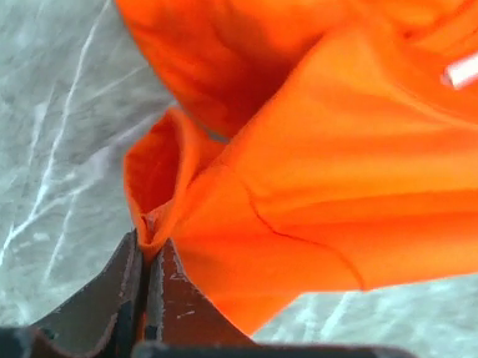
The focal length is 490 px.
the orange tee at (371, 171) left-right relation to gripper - Right.
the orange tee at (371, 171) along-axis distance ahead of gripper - 61 mm.
